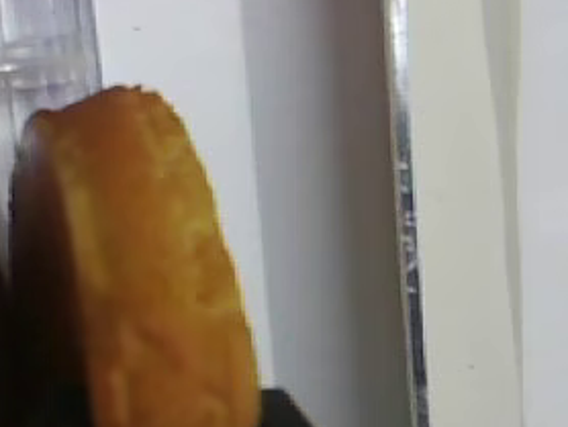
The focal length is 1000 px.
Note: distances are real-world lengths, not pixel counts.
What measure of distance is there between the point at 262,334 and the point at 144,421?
0.115 m

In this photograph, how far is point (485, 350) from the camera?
222 millimetres

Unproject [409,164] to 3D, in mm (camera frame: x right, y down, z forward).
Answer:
(25, -10, 208)

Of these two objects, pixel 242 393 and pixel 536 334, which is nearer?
pixel 242 393

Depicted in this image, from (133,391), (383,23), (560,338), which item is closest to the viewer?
(133,391)

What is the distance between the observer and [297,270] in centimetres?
21.2

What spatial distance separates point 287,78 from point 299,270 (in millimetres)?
40

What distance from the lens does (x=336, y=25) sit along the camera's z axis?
0.207 metres

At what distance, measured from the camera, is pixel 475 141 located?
215mm

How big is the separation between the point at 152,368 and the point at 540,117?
0.470 ft

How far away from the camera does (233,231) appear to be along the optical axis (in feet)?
0.679

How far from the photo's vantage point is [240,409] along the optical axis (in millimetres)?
100

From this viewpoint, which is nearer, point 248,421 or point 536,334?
point 248,421

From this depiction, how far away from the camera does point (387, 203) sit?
0.704 ft

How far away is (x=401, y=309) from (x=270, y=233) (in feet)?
0.109

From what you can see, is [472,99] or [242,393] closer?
[242,393]

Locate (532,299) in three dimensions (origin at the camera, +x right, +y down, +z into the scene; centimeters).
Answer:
(5.3, 1.9, 22.4)

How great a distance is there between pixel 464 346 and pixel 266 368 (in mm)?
43

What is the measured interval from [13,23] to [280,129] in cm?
5.8

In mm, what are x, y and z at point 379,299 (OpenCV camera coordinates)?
(20, 18, 217)

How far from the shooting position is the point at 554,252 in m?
0.224

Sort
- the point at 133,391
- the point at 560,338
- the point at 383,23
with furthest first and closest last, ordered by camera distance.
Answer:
the point at 560,338 → the point at 383,23 → the point at 133,391

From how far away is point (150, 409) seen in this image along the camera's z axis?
0.316 ft
